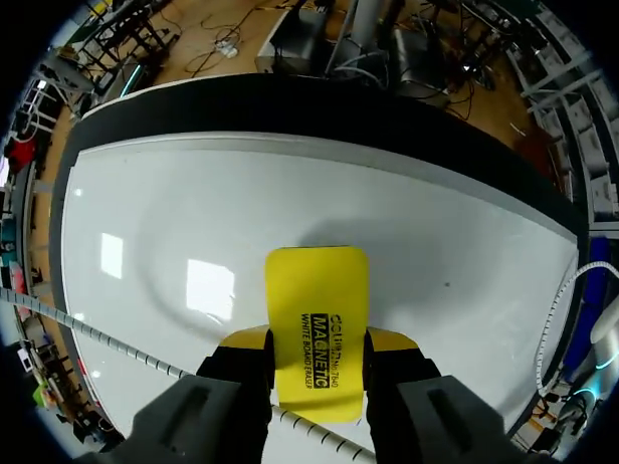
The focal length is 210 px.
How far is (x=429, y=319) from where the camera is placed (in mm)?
139

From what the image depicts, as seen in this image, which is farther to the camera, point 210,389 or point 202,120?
point 202,120

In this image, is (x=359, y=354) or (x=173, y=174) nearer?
(x=359, y=354)

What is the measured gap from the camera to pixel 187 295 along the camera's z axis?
0.474 feet

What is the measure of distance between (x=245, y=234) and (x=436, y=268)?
145 mm

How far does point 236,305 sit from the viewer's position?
0.470ft

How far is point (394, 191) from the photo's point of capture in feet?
0.47

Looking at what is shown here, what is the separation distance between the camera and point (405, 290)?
14.1 centimetres

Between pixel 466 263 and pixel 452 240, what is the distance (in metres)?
0.03

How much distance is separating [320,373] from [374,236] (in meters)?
0.10

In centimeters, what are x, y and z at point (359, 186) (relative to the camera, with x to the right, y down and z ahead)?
(3.5, -3.2, 14.3)

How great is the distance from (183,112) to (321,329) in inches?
8.28

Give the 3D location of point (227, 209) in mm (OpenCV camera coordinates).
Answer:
(-59, -17, 145)

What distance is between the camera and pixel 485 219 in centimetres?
14.0

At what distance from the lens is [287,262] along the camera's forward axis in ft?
0.31

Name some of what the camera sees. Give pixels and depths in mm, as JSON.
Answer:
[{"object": "yellow eraser", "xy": [316, 323], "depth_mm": 90}]

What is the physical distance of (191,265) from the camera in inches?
5.71

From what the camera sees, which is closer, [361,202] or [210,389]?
[210,389]
